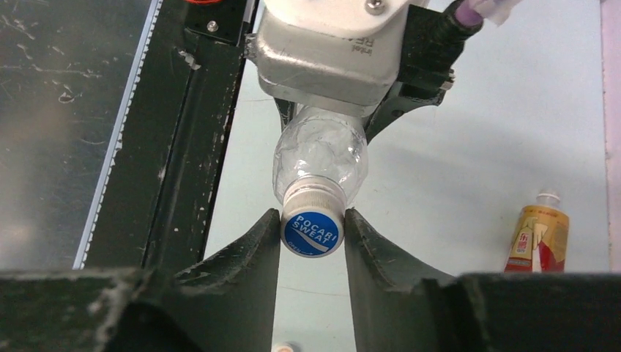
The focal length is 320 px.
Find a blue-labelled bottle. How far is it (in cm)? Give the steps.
Location: (320, 154)
Endpoints: (273, 172), (355, 193)
Apparent size = √((355 - 273)² + (193 - 172)²) = 85 px
True size ≈ 4.9 cm
Distance from the camera = focal length · true size / apparent size = 320 · 4.9 / 85 = 18.4 cm
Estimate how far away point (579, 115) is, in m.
0.612
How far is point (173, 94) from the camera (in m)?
0.405
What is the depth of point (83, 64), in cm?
38.1
